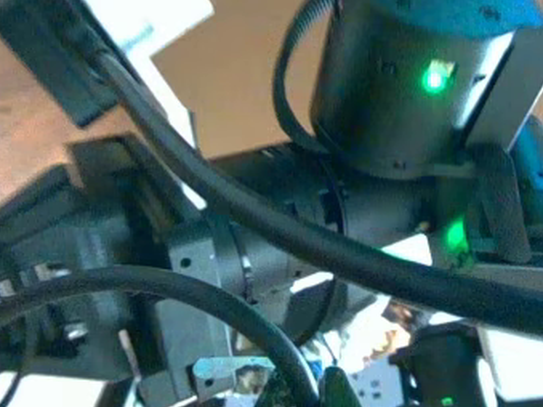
Prompt: Guess how far point 141,52 is from the lens.
Response: 15.2 cm.

Prompt: If I'm looking through this camera, how far away is point 433,124?
Response: 15.9 cm.

Prompt: What's the camera's distance to point 322,109?
Response: 17.7 cm.

Prompt: As seen in the photo, which lies farther from the camera: point 10,286 or point 249,130?
Response: Point 249,130.

